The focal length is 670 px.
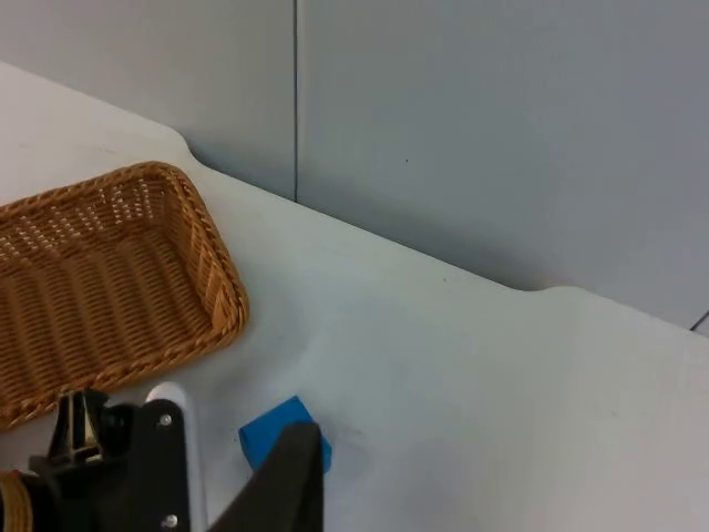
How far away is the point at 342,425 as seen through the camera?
542 millimetres

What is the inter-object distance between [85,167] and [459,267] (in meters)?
0.381

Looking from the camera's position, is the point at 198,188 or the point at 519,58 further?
the point at 198,188

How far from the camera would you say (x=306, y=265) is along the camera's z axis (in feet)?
2.045

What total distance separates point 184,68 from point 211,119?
0.058m

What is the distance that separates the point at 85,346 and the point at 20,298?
0.075m

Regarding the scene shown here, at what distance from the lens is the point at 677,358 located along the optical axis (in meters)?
0.597

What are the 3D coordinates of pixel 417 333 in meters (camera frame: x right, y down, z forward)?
(0.056, 0.042, 0.592)

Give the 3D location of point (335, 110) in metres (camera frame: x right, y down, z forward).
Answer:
(-0.016, -0.151, 0.584)

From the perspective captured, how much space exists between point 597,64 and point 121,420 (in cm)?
36.1

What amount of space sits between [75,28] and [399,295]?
39.6cm

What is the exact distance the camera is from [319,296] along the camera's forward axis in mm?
607

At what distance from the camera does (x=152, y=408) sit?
11.98 inches

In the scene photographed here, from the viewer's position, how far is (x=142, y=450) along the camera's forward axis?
0.297m

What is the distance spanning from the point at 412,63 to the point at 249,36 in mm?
144

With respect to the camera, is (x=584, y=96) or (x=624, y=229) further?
(x=624, y=229)

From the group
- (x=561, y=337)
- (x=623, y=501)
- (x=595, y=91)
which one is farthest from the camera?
(x=561, y=337)

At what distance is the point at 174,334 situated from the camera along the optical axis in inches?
21.85

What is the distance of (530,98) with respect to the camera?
1.600 feet

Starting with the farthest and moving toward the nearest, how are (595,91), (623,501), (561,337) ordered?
(561,337)
(623,501)
(595,91)

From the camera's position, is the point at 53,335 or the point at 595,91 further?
the point at 53,335

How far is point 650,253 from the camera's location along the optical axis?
559 millimetres

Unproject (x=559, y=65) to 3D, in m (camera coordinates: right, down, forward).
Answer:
(0.139, -0.147, 0.457)
